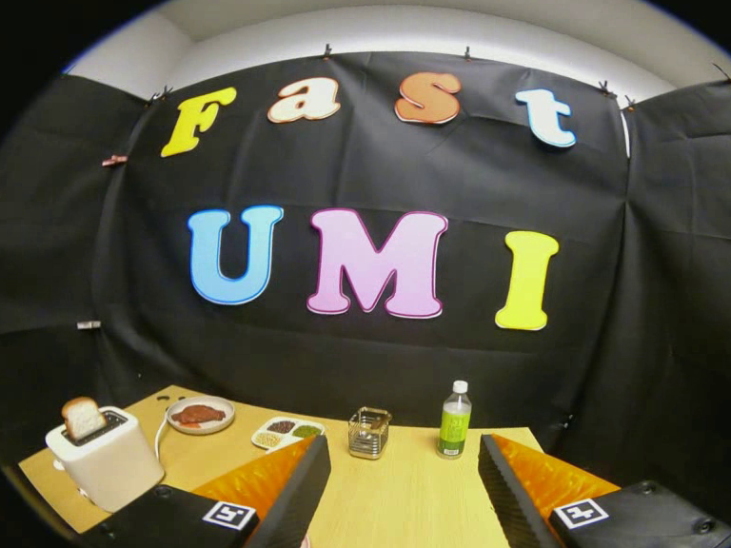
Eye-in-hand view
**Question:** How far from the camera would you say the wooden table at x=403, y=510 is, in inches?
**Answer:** Approximately 14.3 inches

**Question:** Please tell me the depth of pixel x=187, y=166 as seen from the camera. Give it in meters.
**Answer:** Approximately 0.891 meters

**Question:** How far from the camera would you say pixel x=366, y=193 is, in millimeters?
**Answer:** Approximately 802 millimeters

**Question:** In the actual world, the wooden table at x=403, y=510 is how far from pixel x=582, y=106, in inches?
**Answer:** Approximately 55.9 inches

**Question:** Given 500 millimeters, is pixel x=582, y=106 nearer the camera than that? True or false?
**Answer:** False

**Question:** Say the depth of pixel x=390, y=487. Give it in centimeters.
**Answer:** Approximately 43.2 centimeters

